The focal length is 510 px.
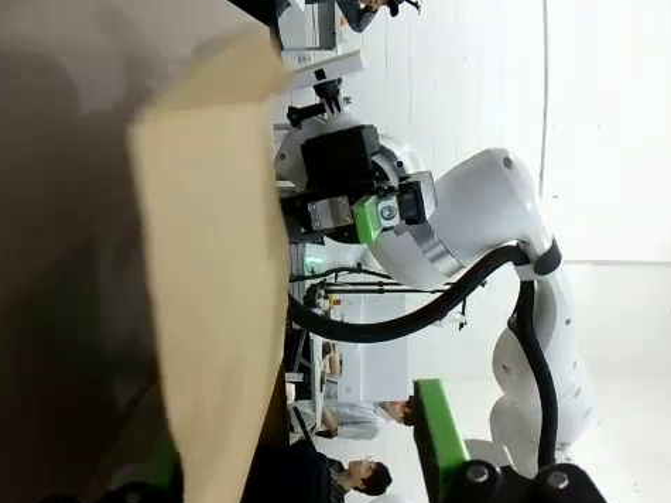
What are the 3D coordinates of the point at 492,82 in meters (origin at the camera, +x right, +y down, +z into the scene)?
(1.220, -1.305, 3.700)

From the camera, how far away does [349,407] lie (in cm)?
280.1

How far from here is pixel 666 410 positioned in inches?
145.85

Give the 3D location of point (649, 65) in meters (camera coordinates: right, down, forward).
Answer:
(2.591, -1.535, 3.478)

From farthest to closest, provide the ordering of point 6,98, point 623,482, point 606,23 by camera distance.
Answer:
point 606,23
point 623,482
point 6,98

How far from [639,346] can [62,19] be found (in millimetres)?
4990

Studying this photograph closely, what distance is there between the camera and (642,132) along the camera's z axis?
363.9 cm

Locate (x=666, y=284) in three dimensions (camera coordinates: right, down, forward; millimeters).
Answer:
(2966, 271, 3924)

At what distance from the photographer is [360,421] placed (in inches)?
112.16

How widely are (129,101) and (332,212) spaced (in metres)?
0.159

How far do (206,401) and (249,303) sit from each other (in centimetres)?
7.6

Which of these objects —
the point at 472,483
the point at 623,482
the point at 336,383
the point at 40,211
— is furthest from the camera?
the point at 623,482

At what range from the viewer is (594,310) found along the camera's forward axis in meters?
4.075

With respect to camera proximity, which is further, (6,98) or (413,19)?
(413,19)

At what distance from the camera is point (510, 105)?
3.743 m

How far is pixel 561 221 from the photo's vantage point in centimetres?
393.9

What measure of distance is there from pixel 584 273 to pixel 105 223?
4377mm

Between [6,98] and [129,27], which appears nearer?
[6,98]

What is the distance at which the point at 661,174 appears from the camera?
3.694 meters

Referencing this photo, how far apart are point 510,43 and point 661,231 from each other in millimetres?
2041

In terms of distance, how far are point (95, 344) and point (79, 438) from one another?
52 millimetres

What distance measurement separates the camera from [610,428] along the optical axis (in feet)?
11.946

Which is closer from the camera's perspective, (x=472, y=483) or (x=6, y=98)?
(x=472, y=483)
